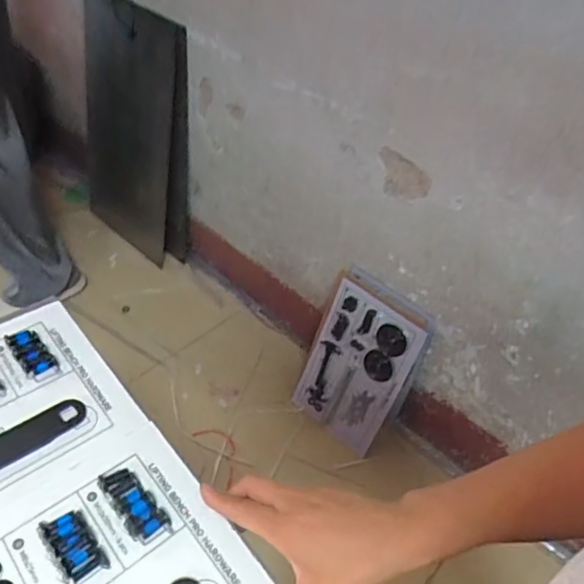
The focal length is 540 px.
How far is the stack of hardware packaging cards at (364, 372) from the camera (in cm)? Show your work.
Edges: (392, 290), (331, 432)
Real size: about 35.8 cm
Size in pixels = sqrt((392 - 331)^2 + (432 - 290)^2) = 155 px
Depth = focal length * real size / size in pixels = 540 * 35.8 / 155 = 124.7 cm
